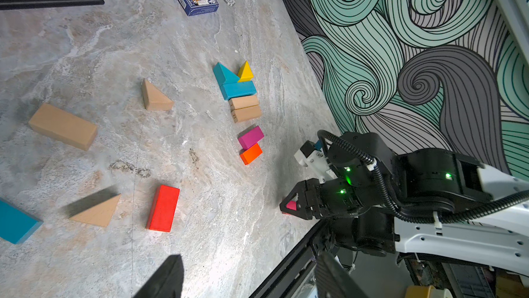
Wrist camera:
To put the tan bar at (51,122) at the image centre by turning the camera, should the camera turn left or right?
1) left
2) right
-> 1
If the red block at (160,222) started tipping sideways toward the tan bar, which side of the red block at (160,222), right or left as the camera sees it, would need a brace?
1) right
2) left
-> 2
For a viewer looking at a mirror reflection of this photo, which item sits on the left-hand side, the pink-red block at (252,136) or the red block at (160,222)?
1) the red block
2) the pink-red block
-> 2
